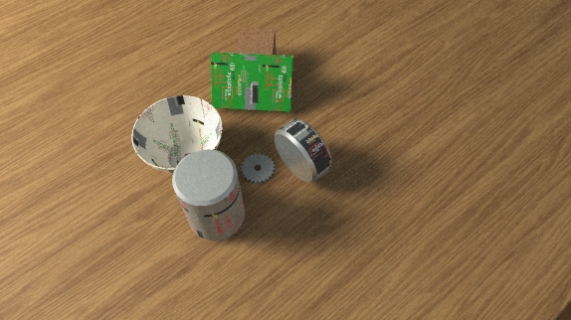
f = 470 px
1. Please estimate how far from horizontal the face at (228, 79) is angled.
53 deg
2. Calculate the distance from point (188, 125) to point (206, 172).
0.165 m
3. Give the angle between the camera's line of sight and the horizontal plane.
59 deg
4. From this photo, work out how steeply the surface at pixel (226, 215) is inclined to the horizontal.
90 deg
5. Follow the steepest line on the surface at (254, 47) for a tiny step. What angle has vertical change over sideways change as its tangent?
0 deg
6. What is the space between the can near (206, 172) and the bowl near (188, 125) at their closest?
0.010 m
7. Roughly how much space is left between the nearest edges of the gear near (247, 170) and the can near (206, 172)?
0.026 m
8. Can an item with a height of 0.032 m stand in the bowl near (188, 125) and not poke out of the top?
yep
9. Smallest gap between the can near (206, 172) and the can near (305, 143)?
0.080 m
